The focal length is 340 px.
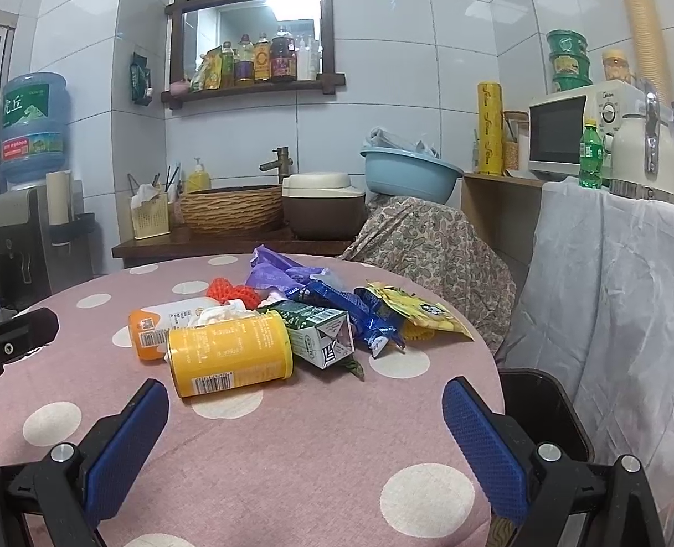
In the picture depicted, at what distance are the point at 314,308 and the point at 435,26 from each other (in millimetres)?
1444

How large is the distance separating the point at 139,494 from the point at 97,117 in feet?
3.972

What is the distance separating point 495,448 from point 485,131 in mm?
1291

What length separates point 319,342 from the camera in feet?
1.022

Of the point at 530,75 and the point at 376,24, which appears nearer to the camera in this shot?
the point at 530,75

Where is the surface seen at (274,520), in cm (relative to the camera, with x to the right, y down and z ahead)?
(-3.7, 16.0, 17.6)

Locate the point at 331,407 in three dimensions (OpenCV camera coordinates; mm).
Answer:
(-4, 122, 295)

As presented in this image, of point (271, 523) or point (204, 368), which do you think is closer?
point (271, 523)

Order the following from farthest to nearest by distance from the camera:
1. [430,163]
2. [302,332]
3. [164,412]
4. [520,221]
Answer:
[520,221], [430,163], [302,332], [164,412]

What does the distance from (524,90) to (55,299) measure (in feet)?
5.200

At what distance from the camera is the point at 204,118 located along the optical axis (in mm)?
1270

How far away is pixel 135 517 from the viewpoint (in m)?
0.155

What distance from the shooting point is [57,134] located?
2.632 feet

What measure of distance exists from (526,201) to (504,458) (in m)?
1.314

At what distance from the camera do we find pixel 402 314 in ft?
1.254

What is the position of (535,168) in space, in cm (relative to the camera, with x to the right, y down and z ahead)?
(64.2, -33.6, 92.1)

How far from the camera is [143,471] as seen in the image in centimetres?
19.6

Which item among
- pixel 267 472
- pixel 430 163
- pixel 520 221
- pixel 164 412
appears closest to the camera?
pixel 164 412

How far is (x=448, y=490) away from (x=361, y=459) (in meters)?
0.072

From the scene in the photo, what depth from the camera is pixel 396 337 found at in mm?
377

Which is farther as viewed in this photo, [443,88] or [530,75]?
[443,88]

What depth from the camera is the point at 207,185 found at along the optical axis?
1.326 metres

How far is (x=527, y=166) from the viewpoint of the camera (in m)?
0.978
